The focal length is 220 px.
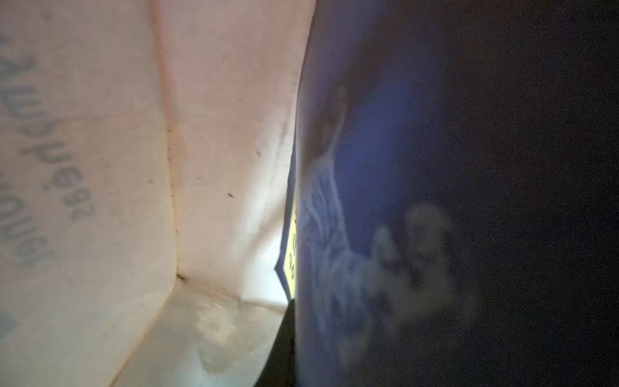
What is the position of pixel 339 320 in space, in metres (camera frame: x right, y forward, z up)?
(0.010, 0.065, -0.036)

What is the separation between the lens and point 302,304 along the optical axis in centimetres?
7.8

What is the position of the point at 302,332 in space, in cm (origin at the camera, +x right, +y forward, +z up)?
(-0.1, 7.6, -4.6)

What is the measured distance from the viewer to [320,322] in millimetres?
70

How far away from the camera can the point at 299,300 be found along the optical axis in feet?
0.265

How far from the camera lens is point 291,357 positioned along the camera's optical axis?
6.5 cm

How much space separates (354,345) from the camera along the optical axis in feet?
0.199

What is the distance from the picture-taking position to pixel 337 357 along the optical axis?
0.208ft

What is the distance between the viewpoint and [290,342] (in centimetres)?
6.9

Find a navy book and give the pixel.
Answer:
(385, 168)

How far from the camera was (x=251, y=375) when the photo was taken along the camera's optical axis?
17.0cm
